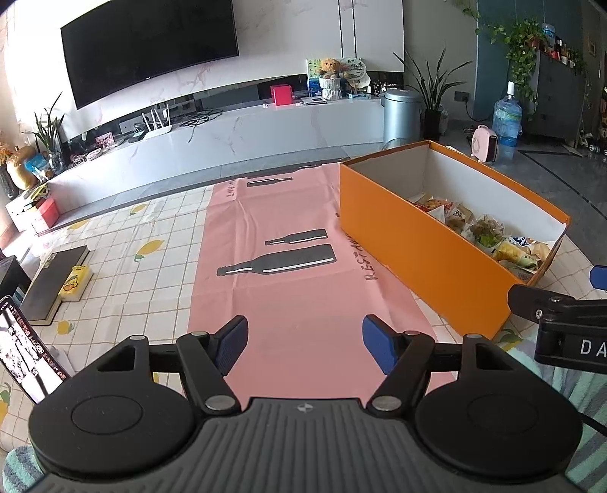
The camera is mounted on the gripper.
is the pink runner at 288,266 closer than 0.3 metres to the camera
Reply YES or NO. NO
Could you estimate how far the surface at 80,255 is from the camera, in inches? 17.8 inches
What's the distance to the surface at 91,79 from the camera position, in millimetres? 1199 millimetres
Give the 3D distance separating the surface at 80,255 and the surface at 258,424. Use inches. 23.9 inches
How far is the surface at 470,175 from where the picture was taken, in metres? 0.413 metres
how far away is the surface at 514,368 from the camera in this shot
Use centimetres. 6.3 centimetres
